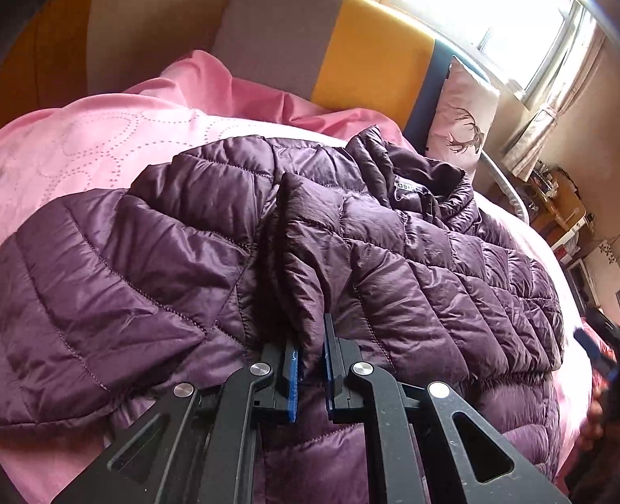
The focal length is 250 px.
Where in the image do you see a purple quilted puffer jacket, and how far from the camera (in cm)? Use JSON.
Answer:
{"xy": [391, 254], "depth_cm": 14.1}

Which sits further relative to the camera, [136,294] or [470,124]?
[470,124]

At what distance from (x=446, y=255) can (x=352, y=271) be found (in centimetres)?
8.9

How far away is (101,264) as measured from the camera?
10.3 centimetres

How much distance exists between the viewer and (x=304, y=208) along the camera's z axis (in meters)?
0.130

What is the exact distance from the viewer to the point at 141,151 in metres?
0.181

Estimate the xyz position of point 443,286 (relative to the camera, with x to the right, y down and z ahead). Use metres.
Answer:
(0.086, 0.022, 0.141)

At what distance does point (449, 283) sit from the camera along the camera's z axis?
0.473ft

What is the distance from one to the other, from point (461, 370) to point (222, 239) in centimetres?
15.7

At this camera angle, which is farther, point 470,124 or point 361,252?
point 470,124

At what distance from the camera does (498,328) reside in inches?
5.30

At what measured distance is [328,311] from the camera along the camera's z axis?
114mm

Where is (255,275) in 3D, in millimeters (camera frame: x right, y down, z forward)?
(-28, 12, 127)

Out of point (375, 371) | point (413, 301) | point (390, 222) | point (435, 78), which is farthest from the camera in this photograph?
point (435, 78)

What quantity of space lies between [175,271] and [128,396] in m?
0.069

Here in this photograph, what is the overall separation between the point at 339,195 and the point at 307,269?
0.071 meters

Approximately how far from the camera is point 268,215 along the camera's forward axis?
144 mm

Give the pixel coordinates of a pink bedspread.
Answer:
(83, 134)

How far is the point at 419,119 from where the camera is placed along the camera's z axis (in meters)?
0.791
